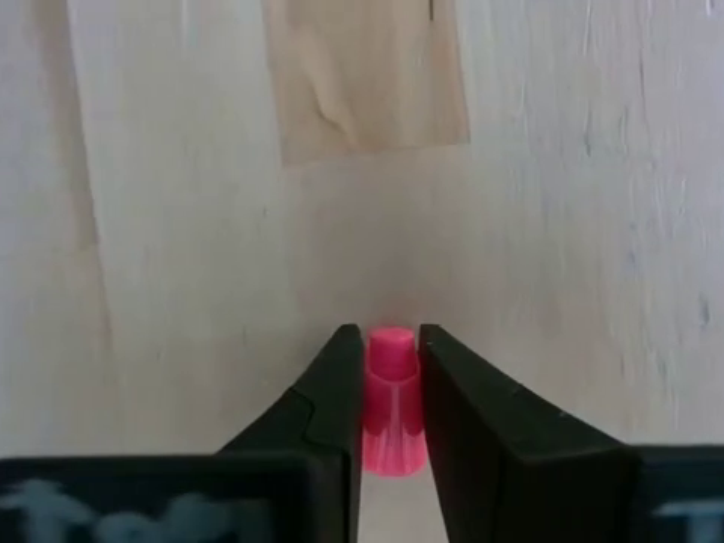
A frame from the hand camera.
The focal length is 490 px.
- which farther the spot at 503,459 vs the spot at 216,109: spot at 216,109
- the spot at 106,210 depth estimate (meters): 0.11
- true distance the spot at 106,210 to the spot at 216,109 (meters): 0.03
